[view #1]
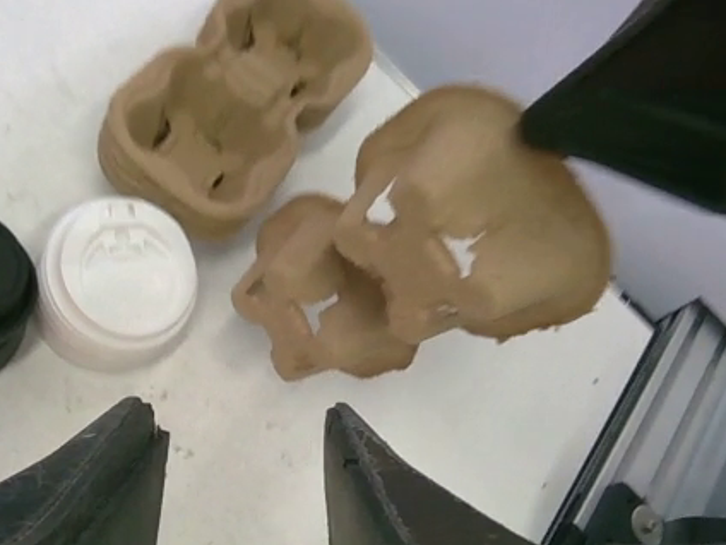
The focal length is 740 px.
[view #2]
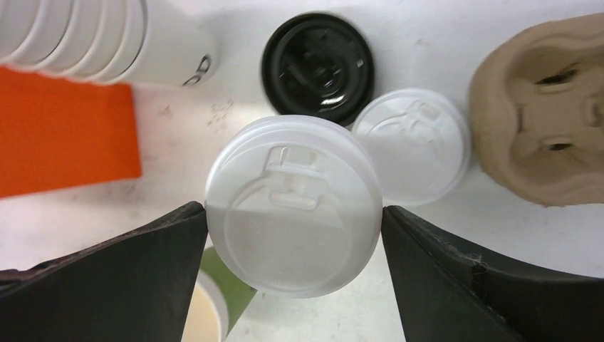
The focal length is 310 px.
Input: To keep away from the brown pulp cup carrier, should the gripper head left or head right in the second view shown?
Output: Left.
